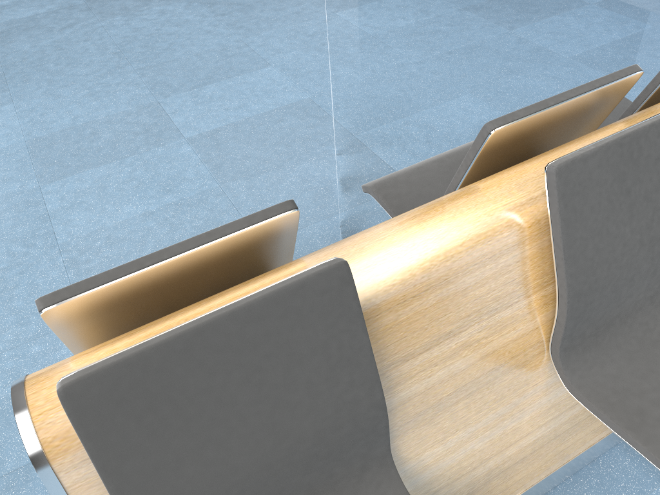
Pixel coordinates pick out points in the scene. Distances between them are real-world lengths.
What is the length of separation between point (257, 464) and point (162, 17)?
404 cm

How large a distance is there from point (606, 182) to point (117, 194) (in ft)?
7.07

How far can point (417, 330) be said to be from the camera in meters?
1.17

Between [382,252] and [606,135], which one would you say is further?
[606,135]

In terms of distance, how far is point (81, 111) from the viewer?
10.8 ft

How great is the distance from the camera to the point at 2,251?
2.42 m

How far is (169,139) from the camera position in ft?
9.83

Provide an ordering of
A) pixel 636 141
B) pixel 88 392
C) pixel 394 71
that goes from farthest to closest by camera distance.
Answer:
pixel 394 71, pixel 636 141, pixel 88 392

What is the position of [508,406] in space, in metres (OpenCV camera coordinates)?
(0.43, 0.38, 1.37)

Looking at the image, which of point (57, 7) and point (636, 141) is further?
point (57, 7)

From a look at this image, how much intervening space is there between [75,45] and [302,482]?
3.85 meters

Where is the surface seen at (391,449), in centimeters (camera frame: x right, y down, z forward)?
(13, 44, 124)

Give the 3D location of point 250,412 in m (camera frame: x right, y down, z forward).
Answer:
(-0.13, 0.28, 0.97)

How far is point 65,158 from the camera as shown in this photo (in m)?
2.92

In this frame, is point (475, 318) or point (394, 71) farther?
point (394, 71)

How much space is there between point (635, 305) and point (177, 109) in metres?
2.59

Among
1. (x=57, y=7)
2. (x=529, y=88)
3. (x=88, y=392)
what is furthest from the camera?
(x=57, y=7)

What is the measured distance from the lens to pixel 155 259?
1.01 meters

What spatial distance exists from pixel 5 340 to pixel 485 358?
5.60ft

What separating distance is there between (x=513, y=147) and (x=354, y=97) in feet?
6.32

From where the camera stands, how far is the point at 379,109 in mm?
3088

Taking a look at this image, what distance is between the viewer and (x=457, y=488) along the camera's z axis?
4.52 feet

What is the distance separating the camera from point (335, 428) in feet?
3.46
